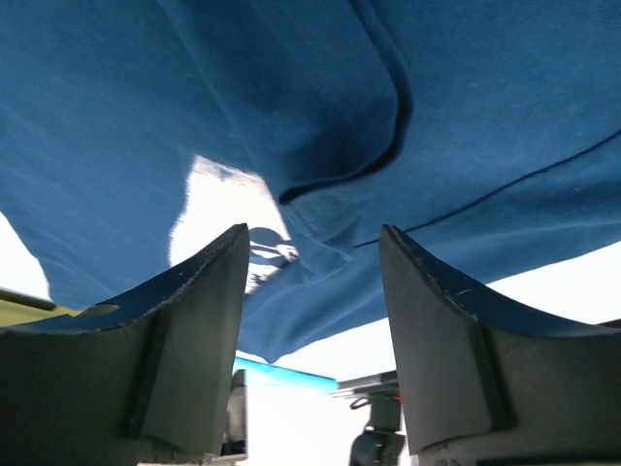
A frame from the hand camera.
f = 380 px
Question: Please tell me the depth of the spot at pixel (110, 109) as seen from the camera. [centimetres] Round it.
Answer: Estimated at 17cm.

Question: Judging by depth only, is the spot at pixel (483, 99) nearer to the viewer than the spot at pixel (210, 323)? Return a boolean.
Answer: False

Question: Say the depth of the spot at pixel (454, 290). [centimetres] Round it.
Answer: It's roughly 9cm from the lens.

Question: Please give distance of the spot at pixel (220, 334) from the spot at pixel (454, 290). [centimetres] Round it.
Answer: Somewhere around 7cm.

Question: Could you estimate how far the spot at pixel (366, 114) is from the camera in centimetres? Round it.
Answer: It's 15cm away.

Question: Let me know the depth of the spot at pixel (220, 334). [centimetres] Round it.
Answer: It's about 11cm away.

Question: If I'm looking through this camera, how far away is the spot at pixel (101, 295) in centimetres? Round it.
Answer: Its depth is about 38cm.

